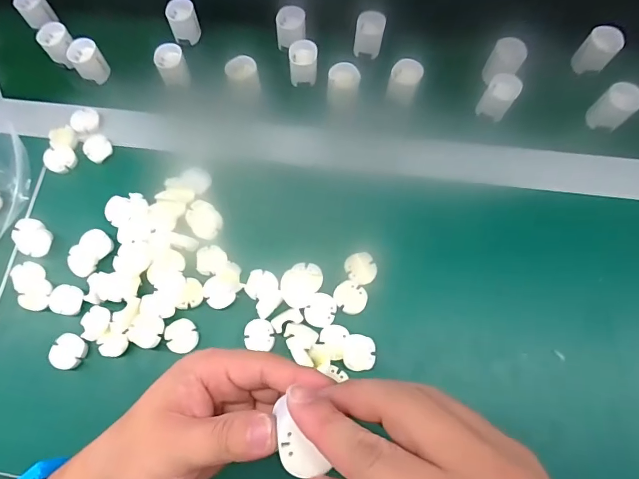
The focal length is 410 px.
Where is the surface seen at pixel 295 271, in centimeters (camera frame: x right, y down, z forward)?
(-2.0, 2.7, 34.4)

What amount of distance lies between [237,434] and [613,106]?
0.424 m

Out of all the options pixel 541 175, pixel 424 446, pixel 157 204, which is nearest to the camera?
pixel 424 446

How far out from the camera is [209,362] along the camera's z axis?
225 millimetres

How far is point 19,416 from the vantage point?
332mm

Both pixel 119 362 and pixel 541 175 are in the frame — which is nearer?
pixel 119 362

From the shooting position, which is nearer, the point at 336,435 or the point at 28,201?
the point at 336,435

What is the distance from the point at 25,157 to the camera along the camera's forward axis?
1.221ft

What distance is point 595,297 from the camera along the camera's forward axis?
0.382 metres

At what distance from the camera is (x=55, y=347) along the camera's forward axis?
12.79 inches

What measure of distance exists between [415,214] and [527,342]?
0.168m

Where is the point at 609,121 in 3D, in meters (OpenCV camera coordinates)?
(0.267, -0.110, 0.406)

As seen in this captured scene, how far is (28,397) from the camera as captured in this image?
335 mm

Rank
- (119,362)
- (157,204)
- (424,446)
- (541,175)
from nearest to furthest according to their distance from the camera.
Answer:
(424,446) < (119,362) < (157,204) < (541,175)

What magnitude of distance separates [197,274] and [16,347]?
0.169 meters

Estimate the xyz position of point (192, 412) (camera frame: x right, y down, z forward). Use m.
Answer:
(-0.068, 0.092, 0.215)

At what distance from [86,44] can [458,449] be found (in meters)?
0.481

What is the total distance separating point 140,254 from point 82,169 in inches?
4.72

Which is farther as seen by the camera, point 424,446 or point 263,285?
point 263,285

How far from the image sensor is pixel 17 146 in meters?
0.370

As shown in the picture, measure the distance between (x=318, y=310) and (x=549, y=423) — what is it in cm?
19.7

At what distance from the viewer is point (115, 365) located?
332 mm

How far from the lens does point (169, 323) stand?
0.336 m
